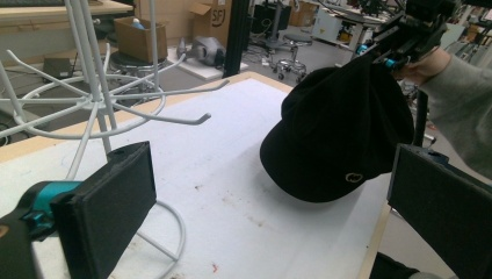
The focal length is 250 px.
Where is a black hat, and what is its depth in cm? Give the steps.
Location: (328, 148)
Edge pixels: (264, 167), (402, 94)
Size in pixels = √((402 − 264)² + (167 − 94)²) = 156 px
True size ≈ 22.6 cm
Depth = focal length × true size ÷ size in pixels = 250 × 22.6 ÷ 156 = 36.2 cm
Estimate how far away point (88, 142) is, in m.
0.46
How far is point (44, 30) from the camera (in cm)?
158.0
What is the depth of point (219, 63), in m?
2.48
